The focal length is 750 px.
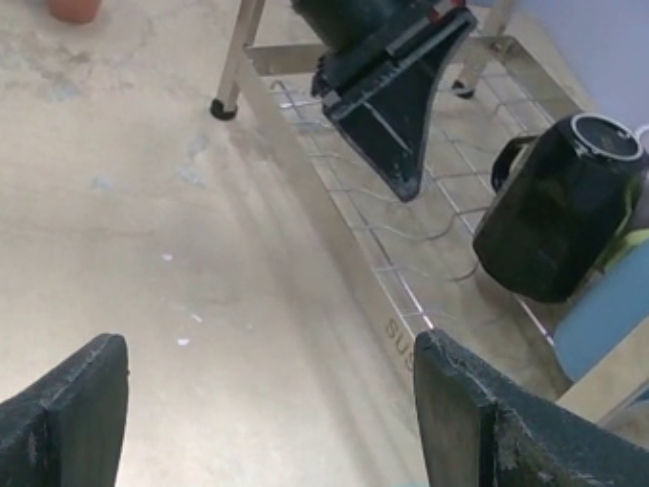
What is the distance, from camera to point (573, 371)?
0.482 m

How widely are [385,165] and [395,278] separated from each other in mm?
129

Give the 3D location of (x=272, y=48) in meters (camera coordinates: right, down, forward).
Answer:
(-0.042, -0.156, 0.608)

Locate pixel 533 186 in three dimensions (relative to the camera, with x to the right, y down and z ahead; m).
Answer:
(0.132, -0.036, 0.490)

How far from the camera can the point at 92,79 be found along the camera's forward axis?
2.085ft

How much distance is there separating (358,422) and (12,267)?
0.814ft

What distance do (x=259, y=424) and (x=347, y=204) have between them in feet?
0.716

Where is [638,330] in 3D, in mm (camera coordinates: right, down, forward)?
(127, 35, 311)

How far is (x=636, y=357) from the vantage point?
0.314 m

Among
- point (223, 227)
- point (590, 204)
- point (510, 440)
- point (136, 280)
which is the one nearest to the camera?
point (510, 440)

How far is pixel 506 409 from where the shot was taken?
0.100 meters

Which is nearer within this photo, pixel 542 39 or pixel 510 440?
pixel 510 440

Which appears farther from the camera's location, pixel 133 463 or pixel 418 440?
pixel 418 440

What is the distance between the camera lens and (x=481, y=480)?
0.100m

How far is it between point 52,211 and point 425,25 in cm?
28.6

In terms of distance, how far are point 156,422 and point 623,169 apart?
0.317 metres

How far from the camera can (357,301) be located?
546 mm

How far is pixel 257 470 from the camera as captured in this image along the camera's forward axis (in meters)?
0.436

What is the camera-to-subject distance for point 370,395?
49.5 centimetres

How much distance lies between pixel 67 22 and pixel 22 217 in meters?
0.250

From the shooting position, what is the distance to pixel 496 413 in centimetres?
9.9

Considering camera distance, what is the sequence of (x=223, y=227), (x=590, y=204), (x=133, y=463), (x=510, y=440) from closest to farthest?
(x=510, y=440) → (x=133, y=463) → (x=590, y=204) → (x=223, y=227)

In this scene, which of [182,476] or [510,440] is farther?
[182,476]
